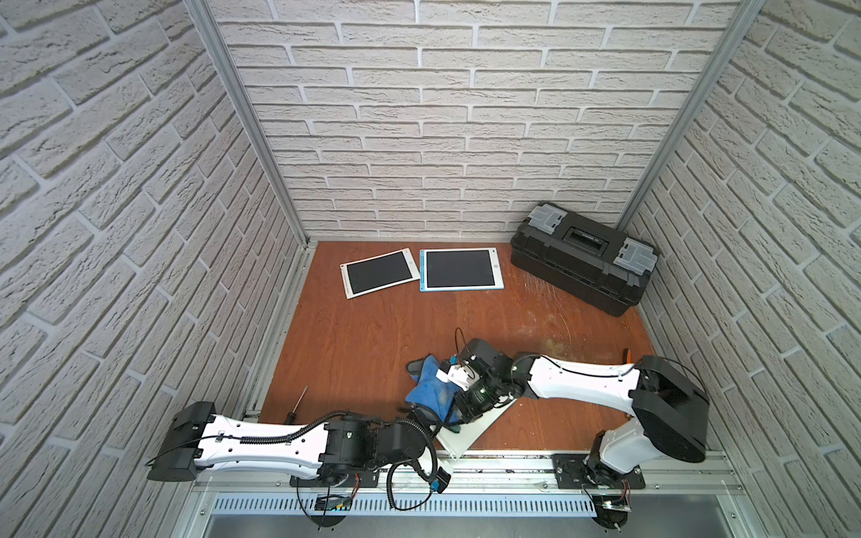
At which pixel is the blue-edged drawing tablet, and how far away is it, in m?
(440, 269), 1.138 m
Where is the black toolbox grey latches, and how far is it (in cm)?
(610, 271), 92.7 cm
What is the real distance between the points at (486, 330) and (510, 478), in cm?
39.2
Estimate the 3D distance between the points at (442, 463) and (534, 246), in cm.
66.2
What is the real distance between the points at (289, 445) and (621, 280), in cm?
89.1
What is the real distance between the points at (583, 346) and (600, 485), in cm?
35.3
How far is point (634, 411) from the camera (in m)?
0.439
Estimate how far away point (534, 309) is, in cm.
105.1
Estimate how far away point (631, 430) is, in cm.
56.0
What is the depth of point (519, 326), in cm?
100.4
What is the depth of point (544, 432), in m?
0.814
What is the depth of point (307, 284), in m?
1.107
